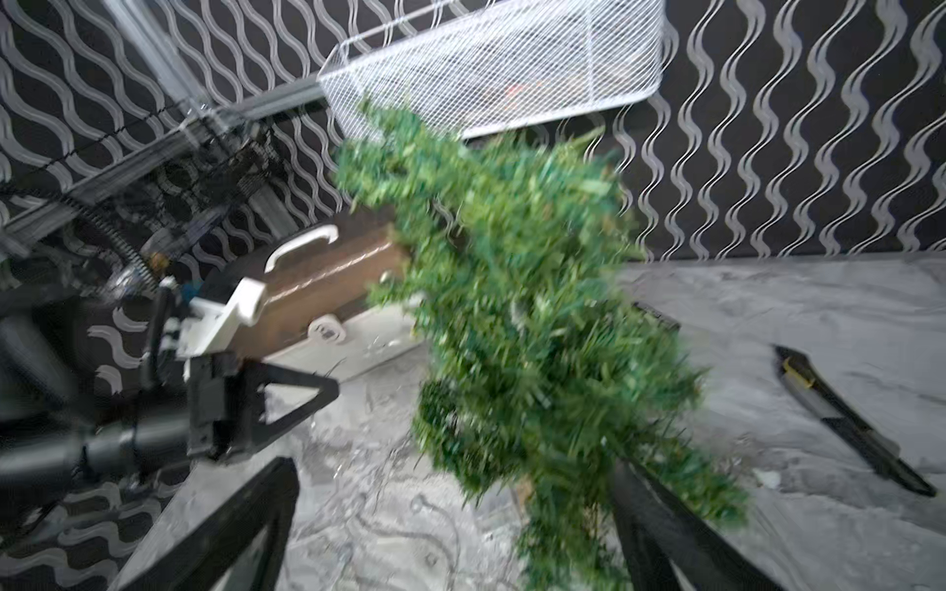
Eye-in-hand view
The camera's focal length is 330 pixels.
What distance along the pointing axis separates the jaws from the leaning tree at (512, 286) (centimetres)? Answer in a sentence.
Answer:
The along-axis distance from the fingertips to the leaning tree at (512, 286) works out to 9.0 cm.
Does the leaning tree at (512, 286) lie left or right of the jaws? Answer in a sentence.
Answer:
To reach the leaning tree at (512, 286), the hand has to go right.
